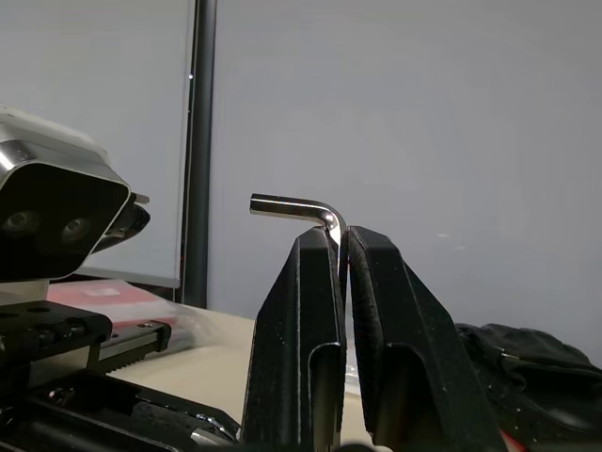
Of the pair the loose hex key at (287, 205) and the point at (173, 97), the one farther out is the point at (173, 97).
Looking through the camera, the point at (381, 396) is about 0.063 m away.
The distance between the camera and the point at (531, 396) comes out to 0.382 m.
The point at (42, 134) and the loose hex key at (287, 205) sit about 0.069 m from each other.
